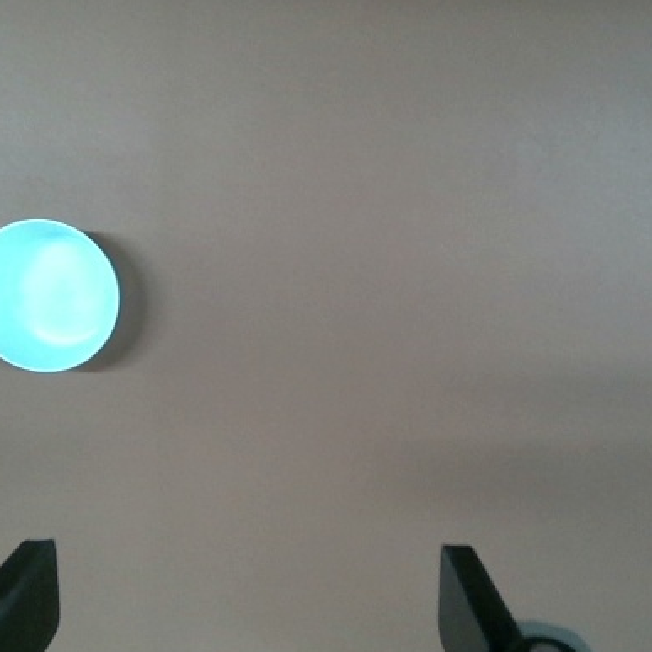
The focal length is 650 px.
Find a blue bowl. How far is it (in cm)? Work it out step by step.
Position in the image: (41, 287)
Edges: (42, 219), (42, 371)
Apparent span = 371 - 219 = 152 px
Physical span ≈ 12.1 cm
Distance = focal length · physical span / apparent span = 650 · 12.1 / 152 = 51.7 cm
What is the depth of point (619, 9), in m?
0.51
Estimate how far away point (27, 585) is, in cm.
13.3
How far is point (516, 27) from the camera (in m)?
0.52
